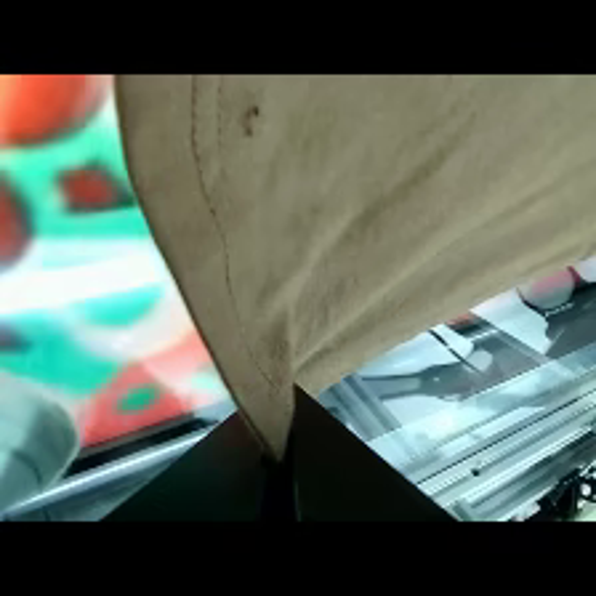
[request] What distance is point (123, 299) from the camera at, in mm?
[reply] about 178 mm
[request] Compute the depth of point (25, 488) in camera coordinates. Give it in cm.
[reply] about 21 cm
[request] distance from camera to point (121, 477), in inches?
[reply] about 9 in
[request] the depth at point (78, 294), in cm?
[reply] about 17 cm
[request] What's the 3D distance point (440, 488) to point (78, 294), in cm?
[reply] about 30 cm
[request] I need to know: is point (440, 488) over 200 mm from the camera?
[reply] yes
